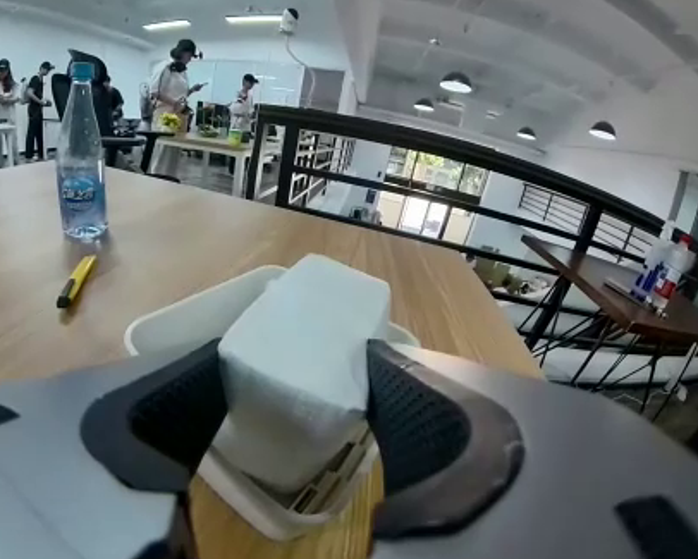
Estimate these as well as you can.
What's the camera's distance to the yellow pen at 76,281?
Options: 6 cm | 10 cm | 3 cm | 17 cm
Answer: 17 cm
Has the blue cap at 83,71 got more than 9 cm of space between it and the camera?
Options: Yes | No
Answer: Yes
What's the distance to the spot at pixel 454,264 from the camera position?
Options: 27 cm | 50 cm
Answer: 50 cm
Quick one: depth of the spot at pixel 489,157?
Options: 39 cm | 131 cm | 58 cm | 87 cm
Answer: 87 cm
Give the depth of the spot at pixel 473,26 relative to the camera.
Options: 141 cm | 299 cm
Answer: 299 cm
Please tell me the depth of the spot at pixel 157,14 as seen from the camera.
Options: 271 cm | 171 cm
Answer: 271 cm
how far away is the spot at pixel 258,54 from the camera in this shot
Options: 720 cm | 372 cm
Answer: 372 cm
